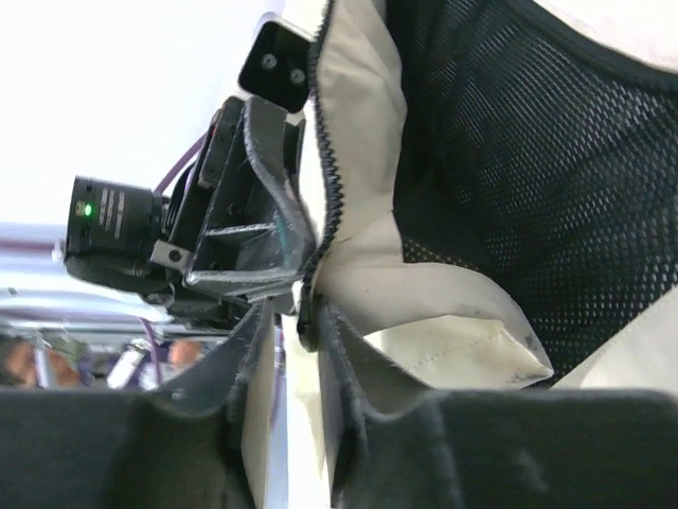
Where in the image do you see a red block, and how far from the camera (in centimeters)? The camera can't see the red block from here.
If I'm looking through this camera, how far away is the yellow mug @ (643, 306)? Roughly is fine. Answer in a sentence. I don't see the yellow mug anywhere in the frame.
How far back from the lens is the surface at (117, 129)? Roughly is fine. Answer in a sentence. In this image, the depth of the surface at (117, 129) is roughly 71 cm.
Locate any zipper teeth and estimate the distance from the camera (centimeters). (326, 138), 16 cm
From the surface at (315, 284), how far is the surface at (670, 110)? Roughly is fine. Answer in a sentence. Measured point to point, the surface at (315, 284) and the surface at (670, 110) are 11 cm apart.
